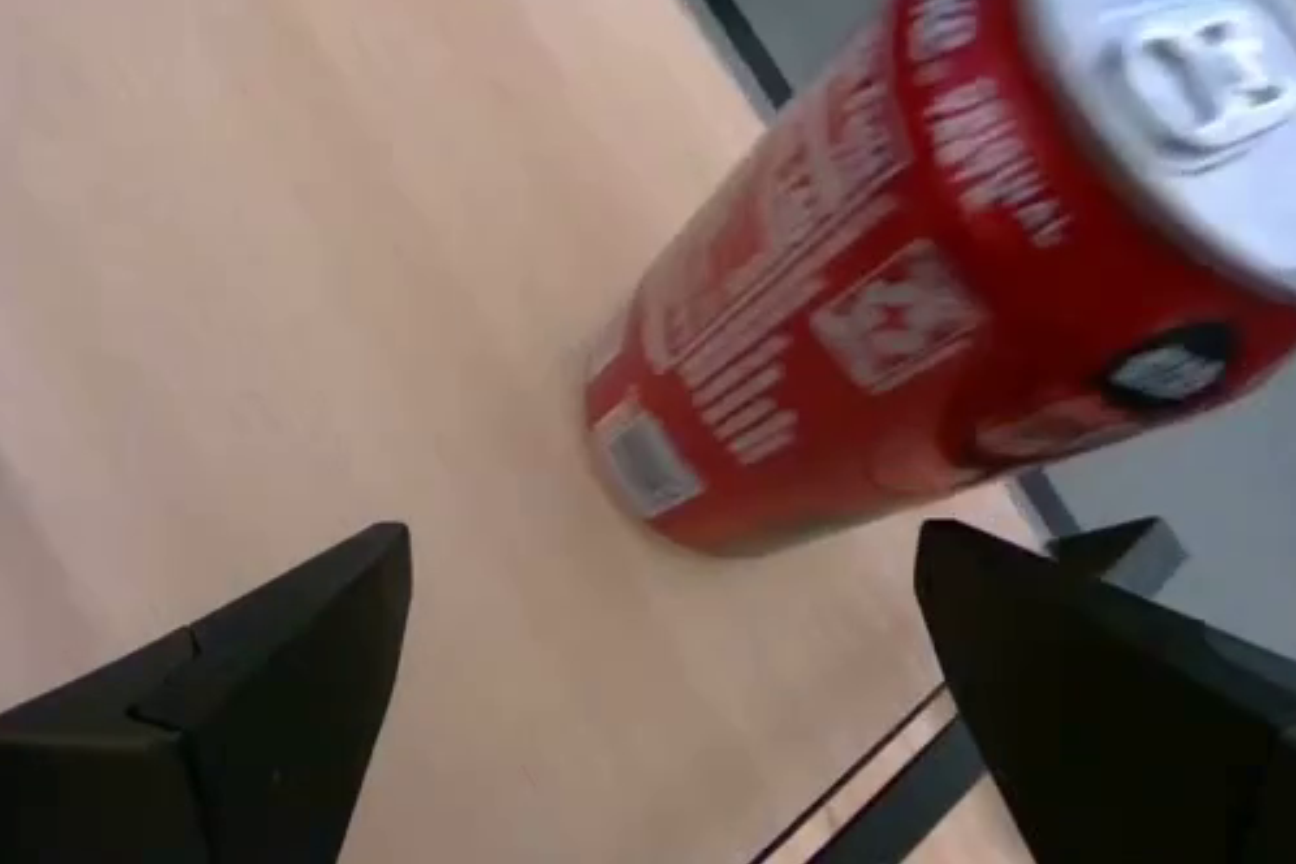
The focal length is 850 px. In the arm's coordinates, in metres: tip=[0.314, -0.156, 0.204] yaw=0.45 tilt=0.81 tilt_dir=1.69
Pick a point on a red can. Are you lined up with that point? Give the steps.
Red can: at (1044, 227)
Where the gripper would land if lowered vertically: (539, 619)
Offset right in the picture ≈ 0.029 m
Offset up in the picture ≈ 0.029 m
Picture right, in the arm's axes = (cos(yaw), sin(yaw)) = (cos(0.45), sin(0.45)) = (0.900, 0.435)
Picture up, in the arm's axes = (-sin(yaw), cos(yaw)) = (-0.435, 0.900)
Move = offset right * picture right + offset up * picture up = 0.029 * (0.900, 0.435) + 0.029 * (-0.435, 0.900) = (0.013, 0.039) m
New position = tip + move = (0.314, -0.156) + (0.013, 0.039) = (0.327, -0.117) m
Length of the move = sqrt(0.013^2 + 0.039^2) = 0.041 m
Lined up (within 0.02 m)? 0.041 >= 0.02, so no
